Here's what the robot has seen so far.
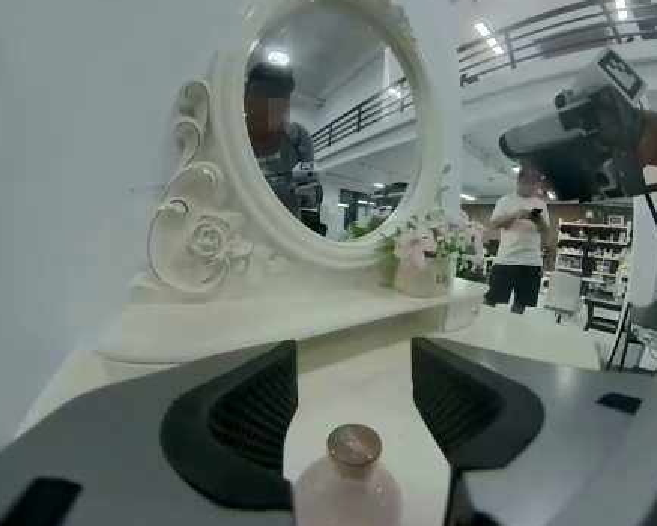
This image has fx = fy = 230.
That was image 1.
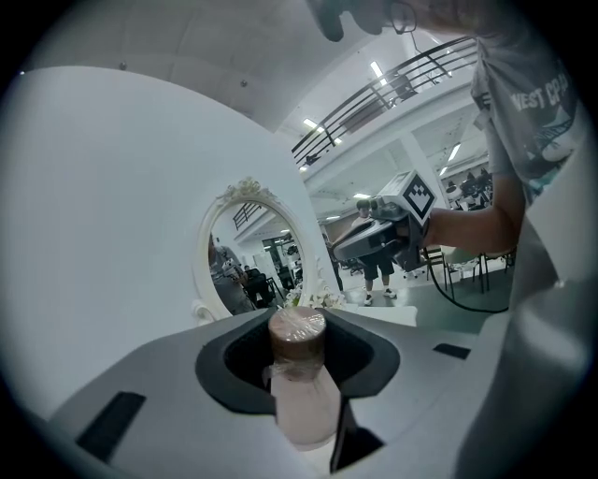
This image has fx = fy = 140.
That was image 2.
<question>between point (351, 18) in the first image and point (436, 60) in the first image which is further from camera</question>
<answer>Point (436, 60) in the first image is deeper.</answer>
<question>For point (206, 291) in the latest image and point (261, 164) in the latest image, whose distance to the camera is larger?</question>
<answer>It's point (261, 164) in the latest image.</answer>
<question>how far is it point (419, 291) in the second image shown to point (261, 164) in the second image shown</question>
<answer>~279.2 cm</answer>
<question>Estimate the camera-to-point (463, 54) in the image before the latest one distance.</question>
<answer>It's roughly 198.0 cm from the lens.</answer>
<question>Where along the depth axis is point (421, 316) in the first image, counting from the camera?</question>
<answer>Depth: 47.2 cm.</answer>
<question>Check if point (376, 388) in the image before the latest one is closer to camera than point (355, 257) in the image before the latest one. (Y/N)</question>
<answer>Y</answer>
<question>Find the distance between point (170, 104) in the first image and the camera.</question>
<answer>About 24.5 cm from the camera.</answer>
